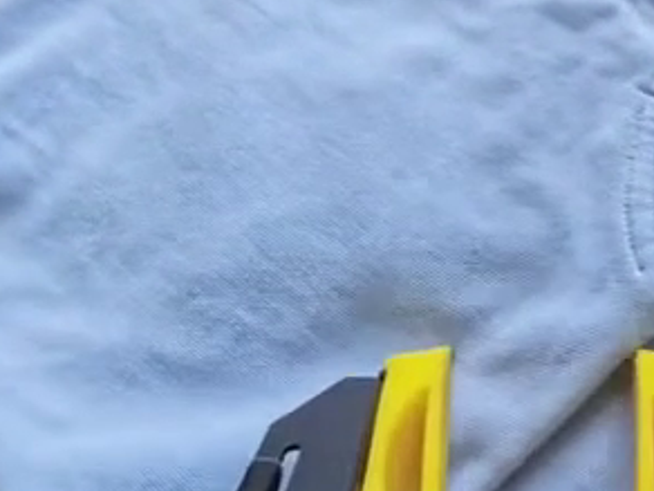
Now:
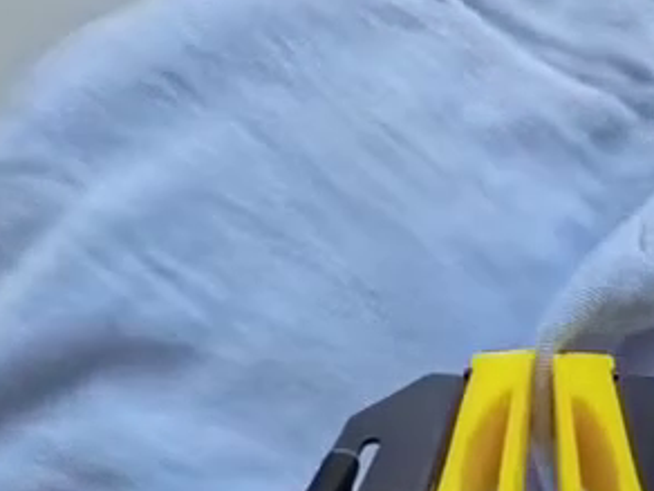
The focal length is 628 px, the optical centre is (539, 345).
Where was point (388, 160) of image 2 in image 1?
[249, 13]
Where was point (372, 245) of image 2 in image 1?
[213, 85]
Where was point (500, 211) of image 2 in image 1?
[352, 42]
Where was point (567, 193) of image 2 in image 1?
[436, 19]
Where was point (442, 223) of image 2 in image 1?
[286, 58]
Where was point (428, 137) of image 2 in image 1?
out of view
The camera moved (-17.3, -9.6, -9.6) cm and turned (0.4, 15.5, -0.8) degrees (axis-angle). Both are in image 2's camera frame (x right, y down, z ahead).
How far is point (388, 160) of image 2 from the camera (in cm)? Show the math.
Match in image 1: (249, 13)
Lens distortion: too large to triangulate
Depth ~ 38.0 cm
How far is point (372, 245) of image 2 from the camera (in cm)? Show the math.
Match in image 1: (213, 85)
Lens distortion: too large to triangulate
Depth ~ 35.8 cm
